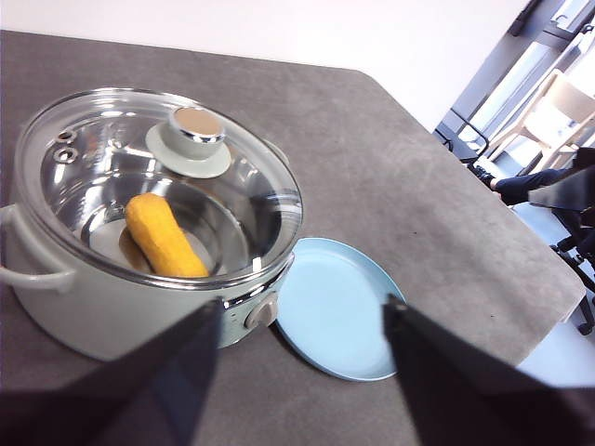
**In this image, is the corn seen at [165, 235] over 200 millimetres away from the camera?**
Yes.

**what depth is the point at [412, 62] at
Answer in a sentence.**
I'd estimate 1293 millimetres.

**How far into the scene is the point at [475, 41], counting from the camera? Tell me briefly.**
Somewhere near 1401 millimetres.

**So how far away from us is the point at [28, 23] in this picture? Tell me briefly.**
Maybe 644 millimetres.

